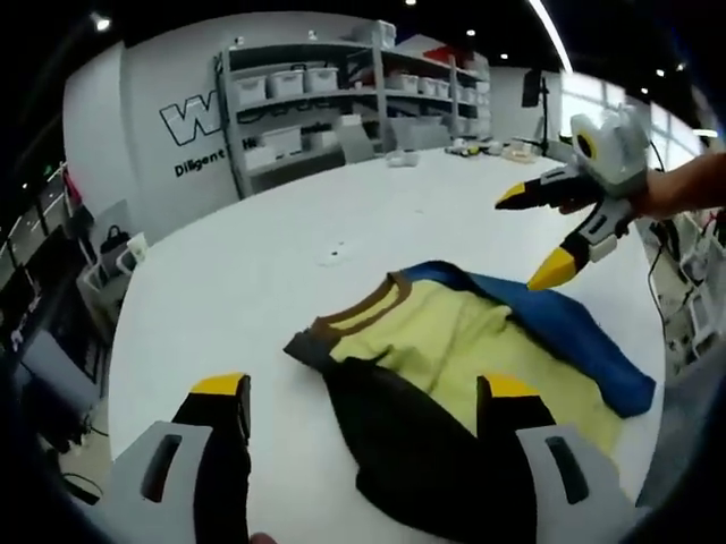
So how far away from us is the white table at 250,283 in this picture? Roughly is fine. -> 36 cm
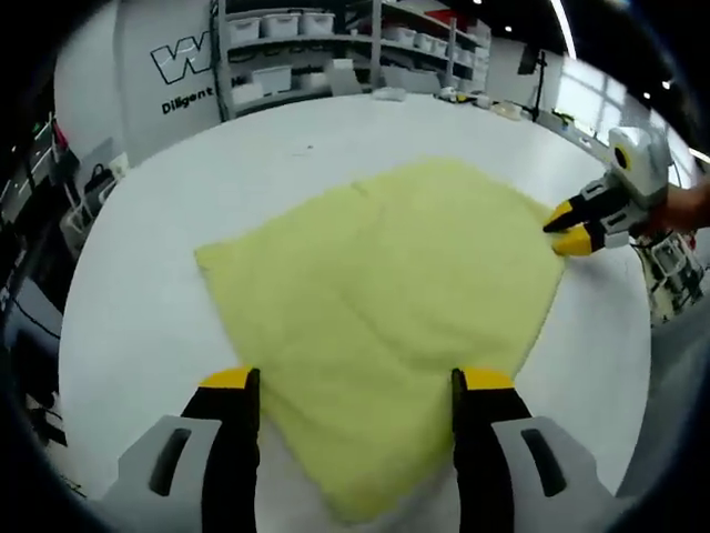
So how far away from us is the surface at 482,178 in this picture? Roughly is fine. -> 29 cm
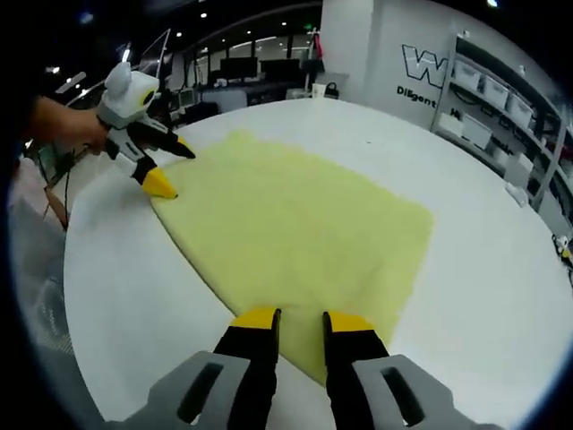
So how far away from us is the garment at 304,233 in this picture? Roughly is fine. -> 16 cm
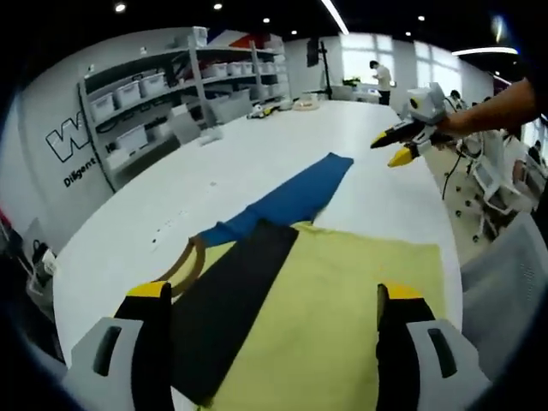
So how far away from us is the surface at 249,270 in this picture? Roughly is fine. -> 26 cm
